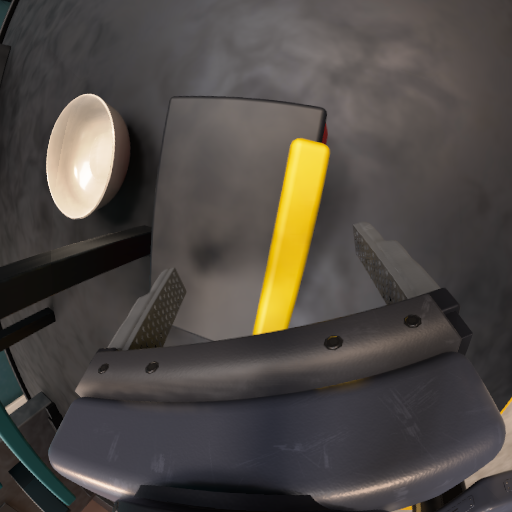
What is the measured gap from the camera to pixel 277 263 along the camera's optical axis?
145 millimetres

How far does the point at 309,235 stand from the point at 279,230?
17mm

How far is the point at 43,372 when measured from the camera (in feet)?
1.670

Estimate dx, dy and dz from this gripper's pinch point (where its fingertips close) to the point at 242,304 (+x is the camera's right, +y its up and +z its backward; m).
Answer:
(-0.014, -0.031, -0.023)

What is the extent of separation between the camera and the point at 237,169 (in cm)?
15.6

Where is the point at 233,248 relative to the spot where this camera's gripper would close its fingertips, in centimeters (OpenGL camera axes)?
(-1.9, 0.8, -1.4)

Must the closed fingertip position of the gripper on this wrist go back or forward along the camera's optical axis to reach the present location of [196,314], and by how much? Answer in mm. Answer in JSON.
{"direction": "forward", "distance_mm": 37}

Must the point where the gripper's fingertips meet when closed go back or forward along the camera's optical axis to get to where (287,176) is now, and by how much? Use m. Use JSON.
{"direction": "back", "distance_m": 0.024}

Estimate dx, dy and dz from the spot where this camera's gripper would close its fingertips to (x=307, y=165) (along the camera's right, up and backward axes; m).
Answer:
(0.022, 0.050, 0.028)

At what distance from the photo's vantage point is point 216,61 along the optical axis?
193mm

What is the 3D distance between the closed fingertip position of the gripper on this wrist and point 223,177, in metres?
0.058

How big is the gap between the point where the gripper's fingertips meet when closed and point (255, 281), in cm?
2.2

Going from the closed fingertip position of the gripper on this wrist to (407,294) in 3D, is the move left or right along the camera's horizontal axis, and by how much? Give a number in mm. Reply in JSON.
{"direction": "right", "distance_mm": 49}

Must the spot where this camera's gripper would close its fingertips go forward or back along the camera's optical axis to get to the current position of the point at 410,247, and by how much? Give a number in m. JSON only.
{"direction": "forward", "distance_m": 0.032}

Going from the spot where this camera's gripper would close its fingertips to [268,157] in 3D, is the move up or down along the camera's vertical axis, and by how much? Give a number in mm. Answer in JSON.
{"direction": "up", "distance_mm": 62}

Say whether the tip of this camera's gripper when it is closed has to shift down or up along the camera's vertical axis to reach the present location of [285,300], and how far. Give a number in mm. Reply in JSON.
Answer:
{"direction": "down", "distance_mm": 24}

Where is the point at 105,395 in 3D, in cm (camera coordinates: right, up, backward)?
(-4.4, -4.1, -5.9)

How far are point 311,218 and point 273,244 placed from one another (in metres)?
0.025

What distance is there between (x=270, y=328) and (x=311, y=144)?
0.362ft

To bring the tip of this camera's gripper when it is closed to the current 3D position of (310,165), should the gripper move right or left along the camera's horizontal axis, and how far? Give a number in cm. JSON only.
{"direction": "right", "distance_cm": 2.4}
